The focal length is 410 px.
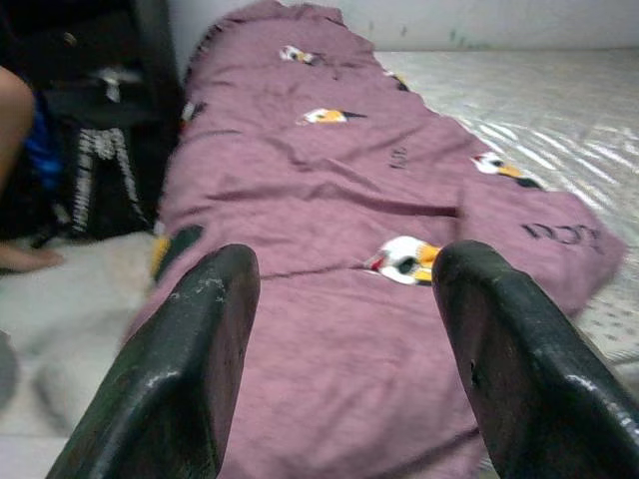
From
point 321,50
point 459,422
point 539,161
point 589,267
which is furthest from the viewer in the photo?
point 321,50

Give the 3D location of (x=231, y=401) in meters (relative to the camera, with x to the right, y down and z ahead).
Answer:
(-0.018, 0.033, 0.081)

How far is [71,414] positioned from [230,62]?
883mm

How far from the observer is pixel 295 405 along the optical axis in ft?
0.926

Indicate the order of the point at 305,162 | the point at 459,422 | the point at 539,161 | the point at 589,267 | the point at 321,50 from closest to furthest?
the point at 459,422
the point at 589,267
the point at 305,162
the point at 539,161
the point at 321,50

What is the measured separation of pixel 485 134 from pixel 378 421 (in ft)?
2.244

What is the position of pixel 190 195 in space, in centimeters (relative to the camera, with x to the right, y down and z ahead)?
(-18.1, -6.0, 55.4)

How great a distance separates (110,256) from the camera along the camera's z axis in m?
1.095

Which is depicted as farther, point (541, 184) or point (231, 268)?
point (541, 184)

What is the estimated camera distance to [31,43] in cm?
98.7

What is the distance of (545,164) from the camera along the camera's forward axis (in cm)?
69.1

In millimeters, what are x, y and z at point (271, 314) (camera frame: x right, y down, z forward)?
(-45, 66, 352)

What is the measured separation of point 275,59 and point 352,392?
1030 millimetres

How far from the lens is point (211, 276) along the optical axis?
0.251 ft

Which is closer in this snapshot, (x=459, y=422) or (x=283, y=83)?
(x=459, y=422)

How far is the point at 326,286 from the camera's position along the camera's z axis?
38.3cm

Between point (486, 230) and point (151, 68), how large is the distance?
3.324ft

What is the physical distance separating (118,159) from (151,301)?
787 millimetres

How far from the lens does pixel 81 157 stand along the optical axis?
3.365 feet

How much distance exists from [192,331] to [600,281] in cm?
45.8

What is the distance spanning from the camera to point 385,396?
0.280 m

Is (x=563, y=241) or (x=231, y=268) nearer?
(x=231, y=268)

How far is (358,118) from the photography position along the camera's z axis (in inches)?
30.84
